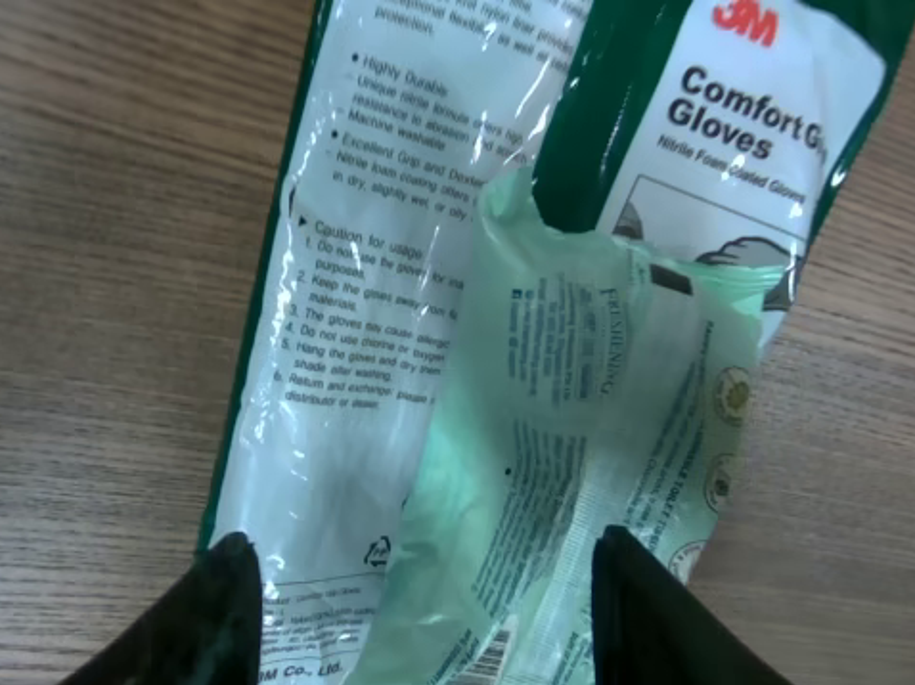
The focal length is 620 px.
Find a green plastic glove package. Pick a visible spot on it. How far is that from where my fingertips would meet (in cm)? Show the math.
Where the fingertips would meet: at (439, 565), depth ≈ 9.5 cm
Green plastic glove package: at (592, 400), depth ≈ 11.4 cm
Forward = object depth - fingertip depth = 11.4 - 9.5 = 1.9 cm
Right of the fingertips ≈ 2.8 cm
Down from the fingertips ≈ -2.4 cm
Straight-line distance = sqrt(forward^2 + right^2 + down^2) = sqrt(1.9^2 + 2.8^2 + (-2.4)^2) = 4.1 cm
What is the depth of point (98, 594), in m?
0.15
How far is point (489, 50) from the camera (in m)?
0.13
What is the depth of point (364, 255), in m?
0.13
